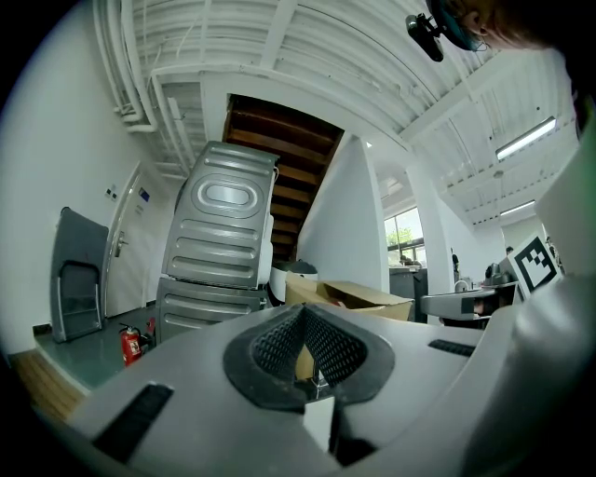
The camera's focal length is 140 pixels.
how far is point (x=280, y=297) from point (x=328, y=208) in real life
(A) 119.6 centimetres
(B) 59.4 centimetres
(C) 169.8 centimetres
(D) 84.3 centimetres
(A)
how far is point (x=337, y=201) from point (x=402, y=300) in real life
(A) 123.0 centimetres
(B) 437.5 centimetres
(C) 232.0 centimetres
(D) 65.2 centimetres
(A)
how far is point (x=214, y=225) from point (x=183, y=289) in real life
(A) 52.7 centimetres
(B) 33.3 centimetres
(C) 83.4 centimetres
(B)
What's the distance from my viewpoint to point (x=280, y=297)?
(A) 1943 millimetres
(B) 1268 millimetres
(B)
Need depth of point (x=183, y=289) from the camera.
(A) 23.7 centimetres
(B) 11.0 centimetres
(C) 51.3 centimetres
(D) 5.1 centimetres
(C)
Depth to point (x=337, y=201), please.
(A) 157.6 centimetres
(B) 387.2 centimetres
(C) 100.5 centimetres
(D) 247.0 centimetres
(A)
